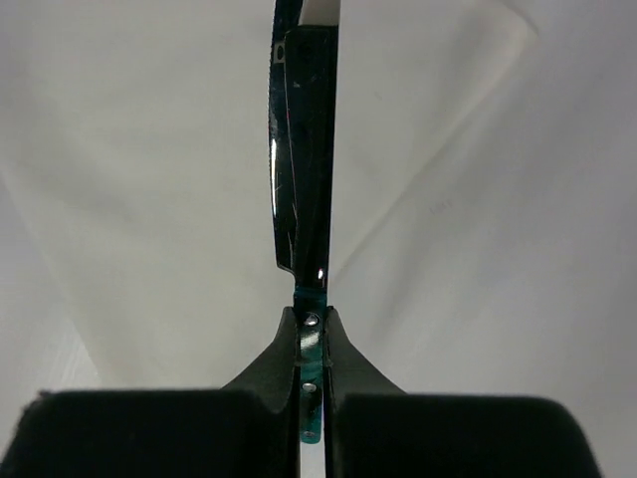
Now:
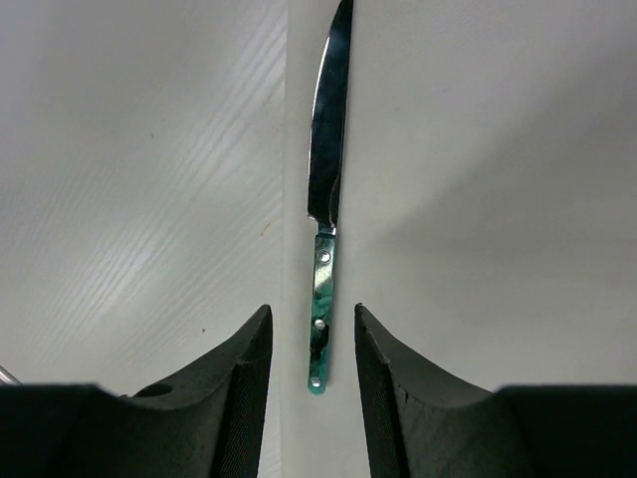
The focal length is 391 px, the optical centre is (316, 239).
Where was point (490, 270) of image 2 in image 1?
[175, 108]
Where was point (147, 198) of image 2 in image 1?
out of view
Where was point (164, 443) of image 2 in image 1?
on the gripper
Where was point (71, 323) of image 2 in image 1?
out of view
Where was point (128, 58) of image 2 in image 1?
out of view
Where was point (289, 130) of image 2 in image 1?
out of view
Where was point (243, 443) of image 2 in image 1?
on the gripper
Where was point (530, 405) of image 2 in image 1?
on the gripper
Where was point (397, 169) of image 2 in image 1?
[61, 42]
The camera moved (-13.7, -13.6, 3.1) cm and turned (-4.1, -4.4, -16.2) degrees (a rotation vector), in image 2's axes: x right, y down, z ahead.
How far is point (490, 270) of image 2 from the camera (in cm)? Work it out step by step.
Same point in image 1: (175, 108)
Lens distortion: small
With the camera's turn undone = (175, 108) rotated by (4.1, 4.4, 16.2) degrees = (250, 49)
Shift in x = 250 - 490 = -240 px
Pixels from centre = 250 - 316 = -66 px
Depth = (focal length · move right - pixels from centre · move ahead) / shift = (391 · (-13.7) - (-66) · 3.1) / (-240) = (-5356.7 - (-204.6)) / (-240) = -5152.1 / (-240) = 21.5 cm
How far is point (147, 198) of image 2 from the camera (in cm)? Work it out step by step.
Same point in image 1: out of view, so can't triangulate
Depth ≈ 24.8 cm
